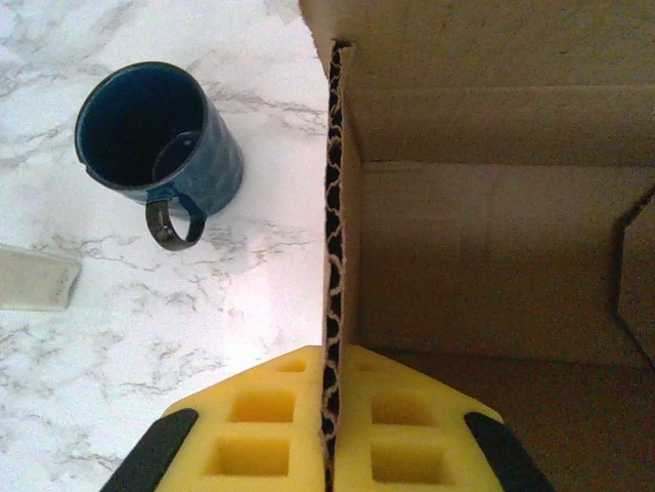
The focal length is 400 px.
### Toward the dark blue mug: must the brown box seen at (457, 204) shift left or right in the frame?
left

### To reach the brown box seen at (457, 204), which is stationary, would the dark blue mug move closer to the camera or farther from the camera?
closer

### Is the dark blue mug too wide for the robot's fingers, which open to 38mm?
yes

